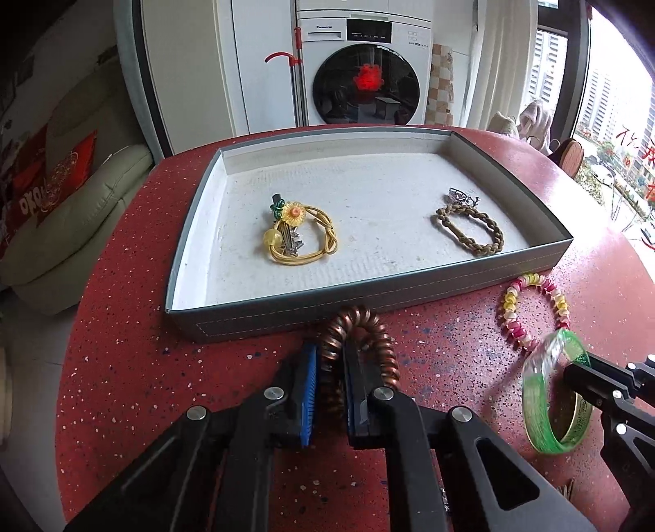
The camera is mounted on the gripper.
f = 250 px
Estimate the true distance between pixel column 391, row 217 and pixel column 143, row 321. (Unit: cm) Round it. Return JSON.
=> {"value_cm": 21}
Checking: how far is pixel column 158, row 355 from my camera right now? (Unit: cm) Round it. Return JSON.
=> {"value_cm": 13}
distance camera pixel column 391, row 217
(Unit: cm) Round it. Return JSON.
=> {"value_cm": 19}
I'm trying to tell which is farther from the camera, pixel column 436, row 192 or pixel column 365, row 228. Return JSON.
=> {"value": "pixel column 436, row 192"}
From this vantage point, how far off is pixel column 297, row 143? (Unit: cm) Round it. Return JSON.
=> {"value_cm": 25}
